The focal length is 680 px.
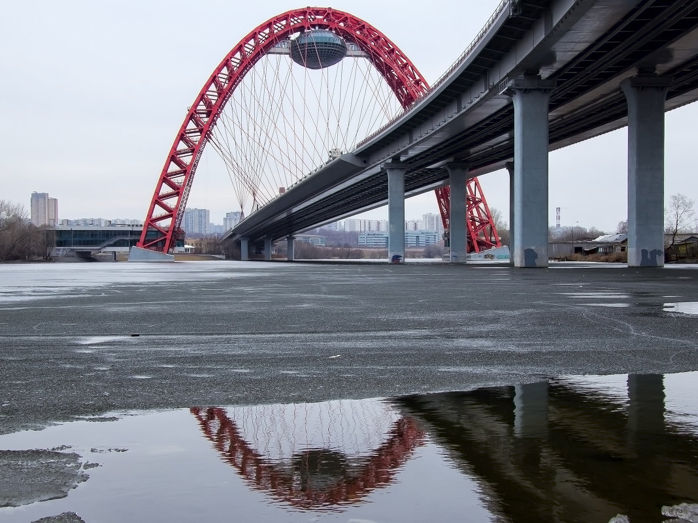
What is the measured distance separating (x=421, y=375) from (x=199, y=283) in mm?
20017

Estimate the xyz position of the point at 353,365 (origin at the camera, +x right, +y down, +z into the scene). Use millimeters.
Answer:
(46, 1009, 6526)

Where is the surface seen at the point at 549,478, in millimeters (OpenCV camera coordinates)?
(910, 986, 3082)

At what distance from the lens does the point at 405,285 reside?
72.2 ft

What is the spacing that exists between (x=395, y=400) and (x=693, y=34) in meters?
30.5

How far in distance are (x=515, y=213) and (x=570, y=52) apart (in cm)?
787

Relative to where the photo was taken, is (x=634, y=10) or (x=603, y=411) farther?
(x=634, y=10)

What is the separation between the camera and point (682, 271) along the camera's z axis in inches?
1209

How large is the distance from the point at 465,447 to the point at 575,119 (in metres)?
48.8

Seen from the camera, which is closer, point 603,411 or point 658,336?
point 603,411

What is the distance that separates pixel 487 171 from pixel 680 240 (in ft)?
81.1

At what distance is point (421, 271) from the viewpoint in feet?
119

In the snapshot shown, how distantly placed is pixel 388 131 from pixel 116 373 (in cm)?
5181

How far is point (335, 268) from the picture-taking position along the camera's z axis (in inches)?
1803

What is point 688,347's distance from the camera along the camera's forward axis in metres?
7.53

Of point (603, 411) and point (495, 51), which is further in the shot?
point (495, 51)

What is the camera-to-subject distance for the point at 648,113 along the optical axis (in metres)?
35.2

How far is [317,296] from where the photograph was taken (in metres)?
17.0

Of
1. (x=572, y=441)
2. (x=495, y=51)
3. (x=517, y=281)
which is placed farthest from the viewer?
(x=495, y=51)

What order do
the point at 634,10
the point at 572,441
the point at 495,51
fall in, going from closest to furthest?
1. the point at 572,441
2. the point at 634,10
3. the point at 495,51

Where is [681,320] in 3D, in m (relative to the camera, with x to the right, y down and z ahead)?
(4.95, 0.88, 10.16)

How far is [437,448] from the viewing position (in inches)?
143

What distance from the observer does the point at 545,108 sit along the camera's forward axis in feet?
117
